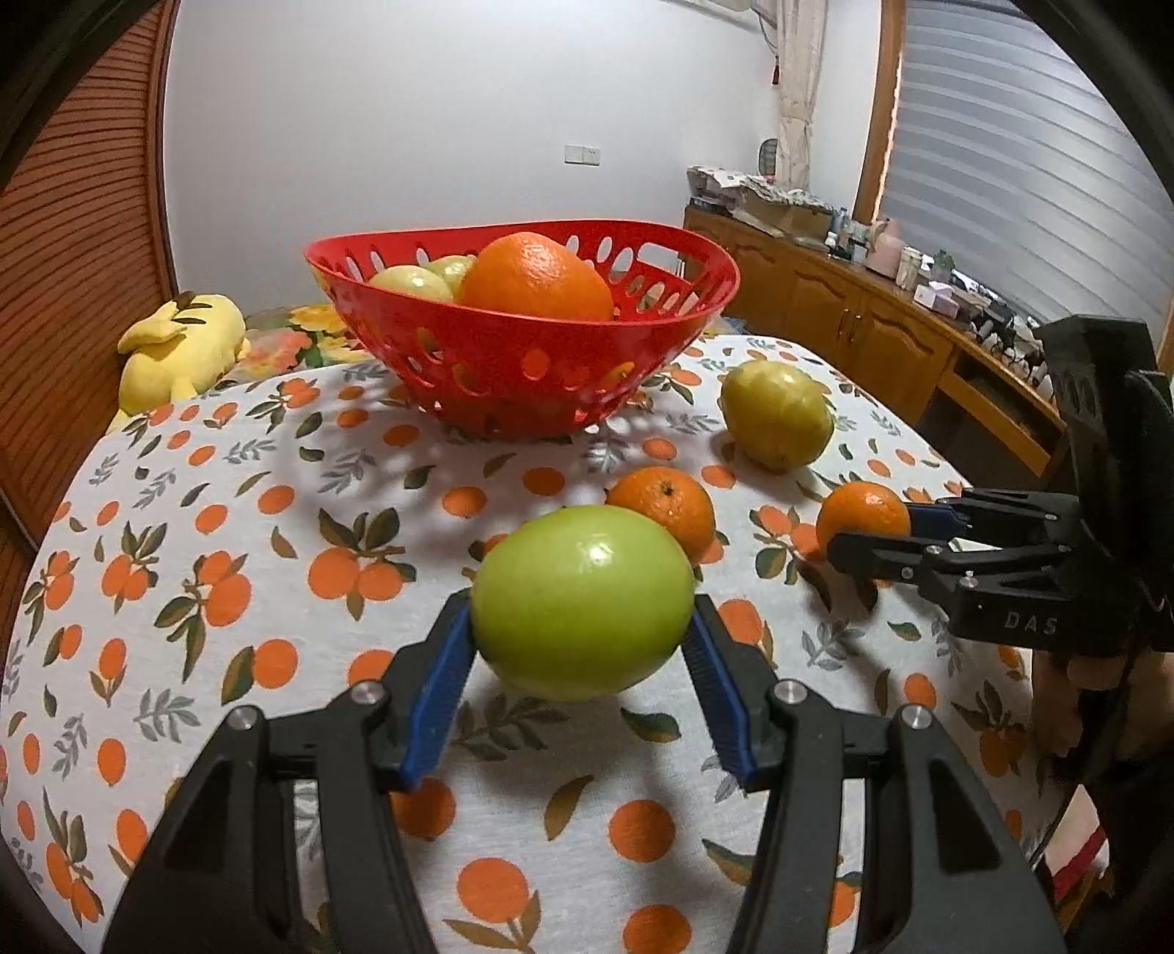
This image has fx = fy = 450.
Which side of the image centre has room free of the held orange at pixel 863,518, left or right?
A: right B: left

B

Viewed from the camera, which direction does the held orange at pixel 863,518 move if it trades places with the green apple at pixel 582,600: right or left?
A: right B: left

B

